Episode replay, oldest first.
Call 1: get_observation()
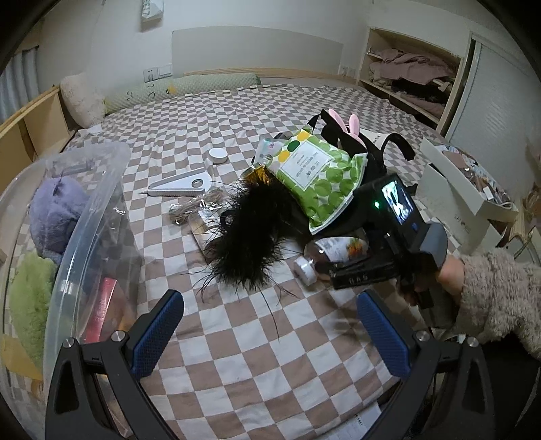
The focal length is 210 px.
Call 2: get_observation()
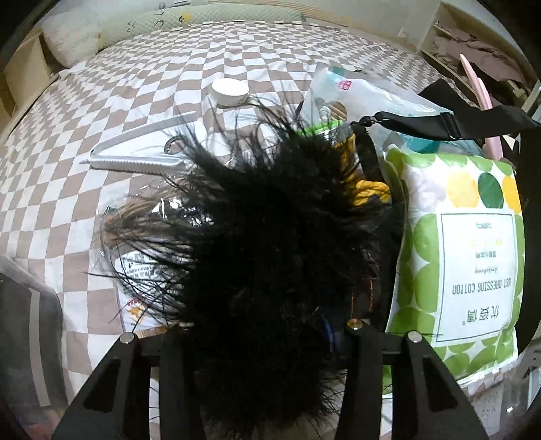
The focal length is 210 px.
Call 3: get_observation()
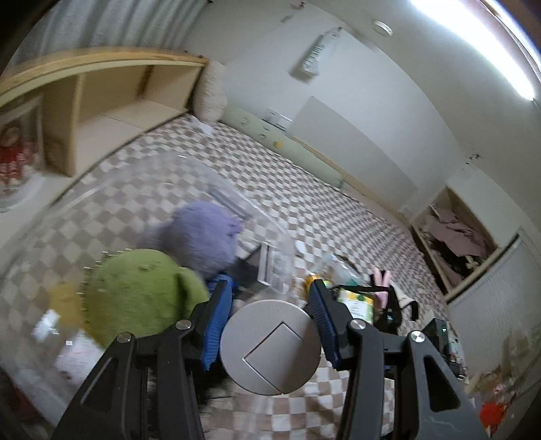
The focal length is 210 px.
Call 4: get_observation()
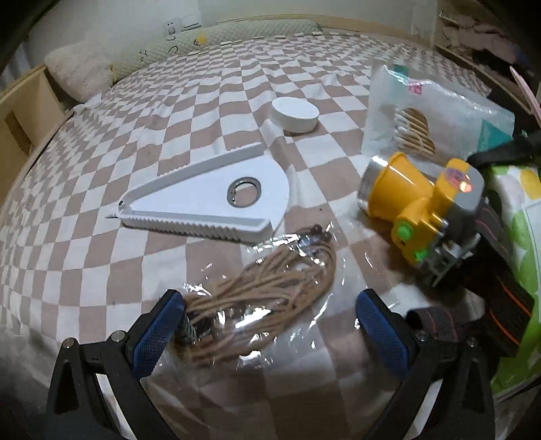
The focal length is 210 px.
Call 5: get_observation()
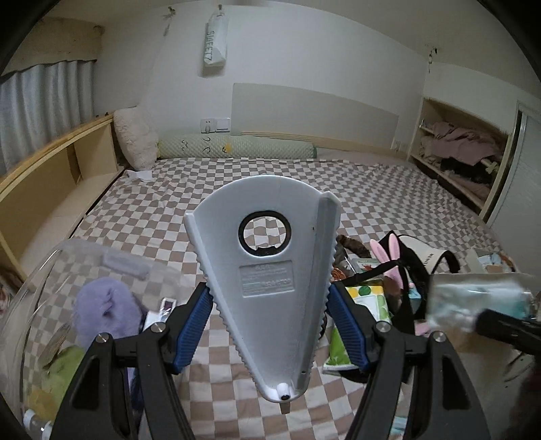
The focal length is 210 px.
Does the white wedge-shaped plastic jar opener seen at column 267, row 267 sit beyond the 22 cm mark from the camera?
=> No
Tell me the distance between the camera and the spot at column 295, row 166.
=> Approximately 101.9 cm
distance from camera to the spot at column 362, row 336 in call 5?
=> Approximately 7.1 cm
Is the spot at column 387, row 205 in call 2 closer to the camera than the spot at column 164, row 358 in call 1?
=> Yes
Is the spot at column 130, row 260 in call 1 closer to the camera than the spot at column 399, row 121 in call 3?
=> Yes
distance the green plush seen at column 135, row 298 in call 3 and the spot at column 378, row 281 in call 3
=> Approximately 58.9 cm
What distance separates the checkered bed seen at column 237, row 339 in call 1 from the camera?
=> Approximately 25.2 cm
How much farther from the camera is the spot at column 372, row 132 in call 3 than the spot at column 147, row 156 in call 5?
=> 32.1 cm
